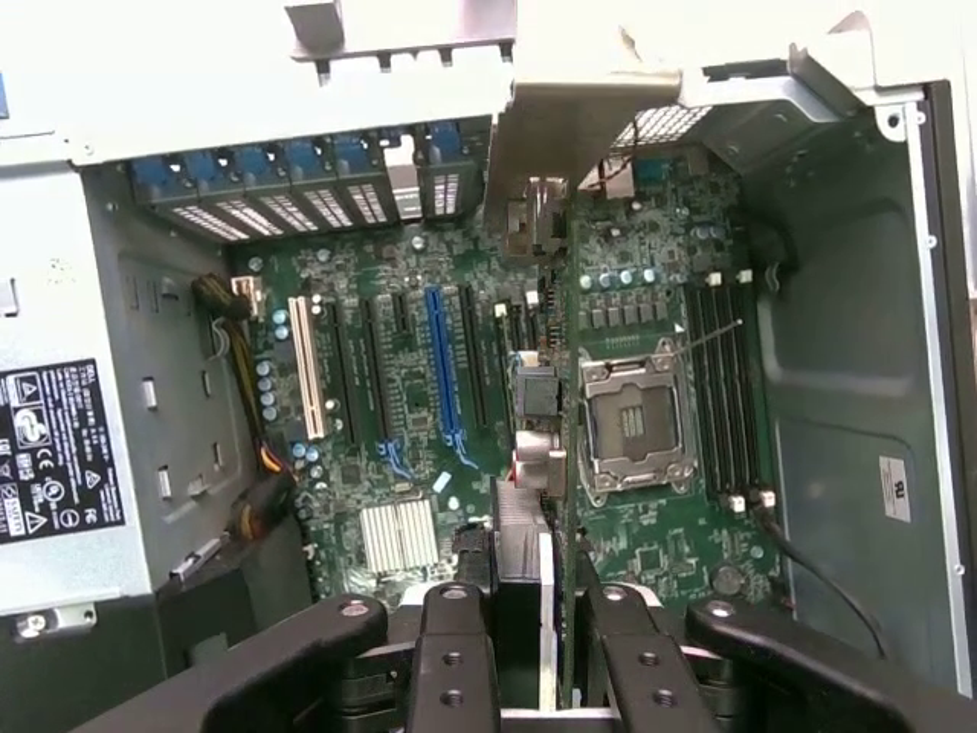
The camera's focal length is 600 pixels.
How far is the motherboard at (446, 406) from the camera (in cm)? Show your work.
True span ≈ 31.8 cm
Edges: (266, 426), (760, 373)
Apparent span = sqrt((760 - 266)^2 + (426 - 373)^2) = 497 px
Distance from the camera = focal length * true span / apparent span = 600 * 31.8 / 497 = 38.4 cm
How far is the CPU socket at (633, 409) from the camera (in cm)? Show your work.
True span ≈ 8.3 cm
Edges: (628, 358), (641, 486)
Apparent span = sqrt((641 - 628)^2 + (486 - 358)^2) = 129 px
Distance from the camera = focal length * true span / apparent span = 600 * 8.3 / 129 = 38.6 cm
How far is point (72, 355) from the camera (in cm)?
22.4
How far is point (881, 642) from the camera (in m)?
0.313
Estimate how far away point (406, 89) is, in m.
0.225
